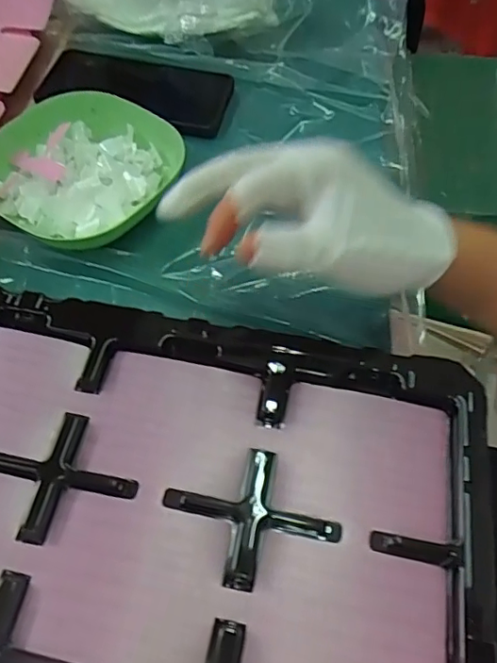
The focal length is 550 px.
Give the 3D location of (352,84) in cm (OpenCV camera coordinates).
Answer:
(9.3, -22.3, 48.5)

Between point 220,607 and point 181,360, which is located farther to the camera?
point 181,360

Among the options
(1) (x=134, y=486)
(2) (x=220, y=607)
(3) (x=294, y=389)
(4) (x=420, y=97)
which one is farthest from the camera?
(4) (x=420, y=97)

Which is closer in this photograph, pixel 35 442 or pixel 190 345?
pixel 35 442

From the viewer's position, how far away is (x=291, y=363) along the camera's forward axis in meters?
0.314

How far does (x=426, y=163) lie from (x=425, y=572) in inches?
35.23

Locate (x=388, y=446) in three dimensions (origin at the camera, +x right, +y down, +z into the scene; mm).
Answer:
(75, 62, 295)

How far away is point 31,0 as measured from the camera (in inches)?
19.31

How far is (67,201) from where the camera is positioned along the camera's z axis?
0.399 m

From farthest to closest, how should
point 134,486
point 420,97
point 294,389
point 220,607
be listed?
point 420,97, point 294,389, point 134,486, point 220,607

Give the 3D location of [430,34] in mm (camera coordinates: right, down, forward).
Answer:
(573, -935, 1690)

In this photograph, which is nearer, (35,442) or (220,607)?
(220,607)

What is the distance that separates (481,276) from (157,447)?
21.3 cm

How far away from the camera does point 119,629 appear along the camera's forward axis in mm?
248

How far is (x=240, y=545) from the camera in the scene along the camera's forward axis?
26.7 centimetres

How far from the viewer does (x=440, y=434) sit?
0.300 m

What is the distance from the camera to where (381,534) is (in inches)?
10.68

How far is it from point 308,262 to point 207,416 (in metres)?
0.105

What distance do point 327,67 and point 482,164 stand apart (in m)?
0.657

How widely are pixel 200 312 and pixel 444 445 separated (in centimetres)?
17.2

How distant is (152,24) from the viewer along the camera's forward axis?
1.685ft

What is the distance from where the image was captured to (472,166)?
1.020 metres

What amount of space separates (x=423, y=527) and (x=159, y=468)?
13.7 centimetres
